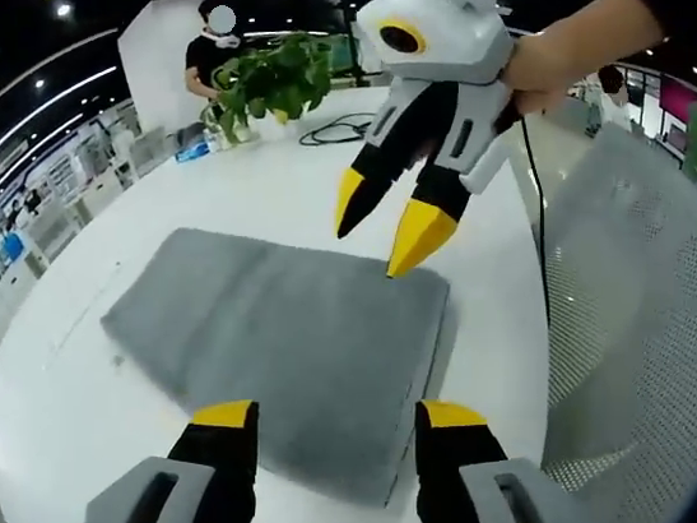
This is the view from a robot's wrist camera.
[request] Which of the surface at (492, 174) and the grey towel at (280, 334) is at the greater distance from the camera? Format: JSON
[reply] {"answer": "grey towel at (280, 334)"}
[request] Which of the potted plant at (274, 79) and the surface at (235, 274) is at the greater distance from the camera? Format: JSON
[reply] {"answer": "potted plant at (274, 79)"}
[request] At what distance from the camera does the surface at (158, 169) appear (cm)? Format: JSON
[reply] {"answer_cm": 82.4}
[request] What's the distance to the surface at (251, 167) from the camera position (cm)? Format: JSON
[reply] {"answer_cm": 52.2}
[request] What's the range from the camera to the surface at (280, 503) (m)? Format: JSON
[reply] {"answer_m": 0.110}
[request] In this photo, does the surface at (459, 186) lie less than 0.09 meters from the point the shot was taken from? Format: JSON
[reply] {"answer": false}
